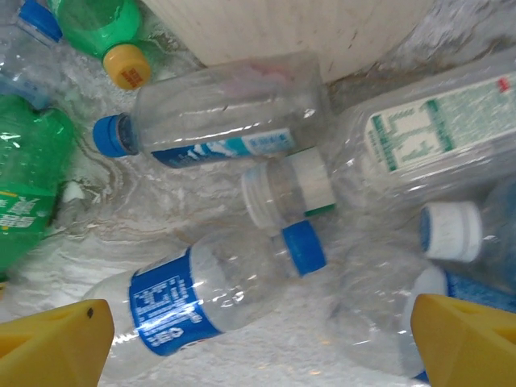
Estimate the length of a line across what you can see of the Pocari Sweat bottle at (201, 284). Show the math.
Actual span ≈ 5.0 cm
Edge pixels: (186, 250), (222, 332)
Span in the image = √((222 - 186)² + (332 - 250)²) = 90 px
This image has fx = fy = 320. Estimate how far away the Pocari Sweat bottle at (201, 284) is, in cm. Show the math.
Depth = focal length · actual span / span in the image = 320 · 5.0 / 90 = 17.8 cm
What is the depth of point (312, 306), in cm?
20.7
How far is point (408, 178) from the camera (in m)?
0.154
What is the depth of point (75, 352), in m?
0.076
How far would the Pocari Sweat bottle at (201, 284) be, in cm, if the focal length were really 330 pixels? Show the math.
Depth = focal length · actual span / span in the image = 330 · 5.0 / 90 = 18.3 cm
